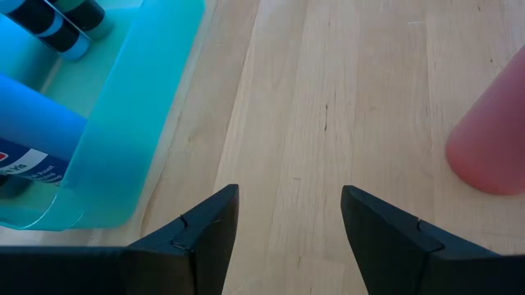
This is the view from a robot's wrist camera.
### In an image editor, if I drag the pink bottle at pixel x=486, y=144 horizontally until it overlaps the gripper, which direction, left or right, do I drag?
left

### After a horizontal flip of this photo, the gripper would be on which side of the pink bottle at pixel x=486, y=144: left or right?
right

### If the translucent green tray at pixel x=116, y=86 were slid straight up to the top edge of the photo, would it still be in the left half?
yes

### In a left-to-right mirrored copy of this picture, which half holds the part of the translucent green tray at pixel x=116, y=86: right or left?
right

